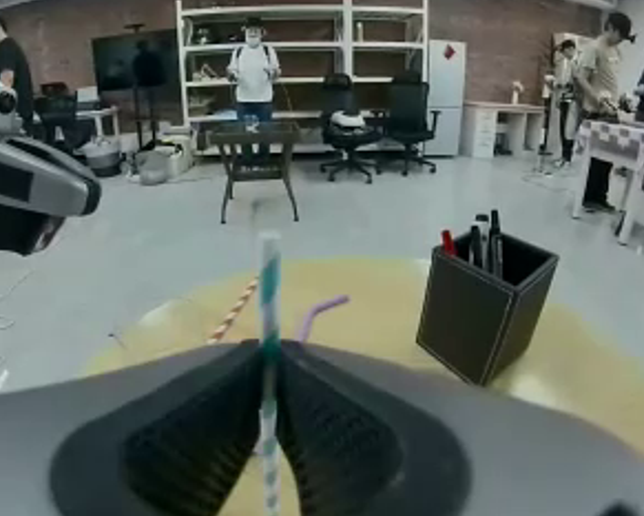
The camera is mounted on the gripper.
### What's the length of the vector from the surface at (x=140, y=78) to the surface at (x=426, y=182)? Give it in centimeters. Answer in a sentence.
Between the surface at (x=140, y=78) and the surface at (x=426, y=182), the distance is 385.4 centimeters.

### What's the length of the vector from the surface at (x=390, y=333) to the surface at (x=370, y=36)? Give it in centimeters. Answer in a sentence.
Between the surface at (x=390, y=333) and the surface at (x=370, y=36), the distance is 485.8 centimeters.

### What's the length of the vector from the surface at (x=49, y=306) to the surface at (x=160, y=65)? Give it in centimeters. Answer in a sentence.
Between the surface at (x=49, y=306) and the surface at (x=160, y=65), the distance is 355.2 centimeters.

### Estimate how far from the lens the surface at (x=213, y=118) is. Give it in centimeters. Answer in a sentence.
The surface at (x=213, y=118) has a depth from the camera of 389.5 centimeters.

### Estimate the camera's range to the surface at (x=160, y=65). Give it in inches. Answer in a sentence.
The z-distance from the camera to the surface at (x=160, y=65) is 140.2 inches.

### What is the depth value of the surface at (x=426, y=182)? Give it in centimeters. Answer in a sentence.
Measured from the camera, the surface at (x=426, y=182) is 351.9 centimeters away.

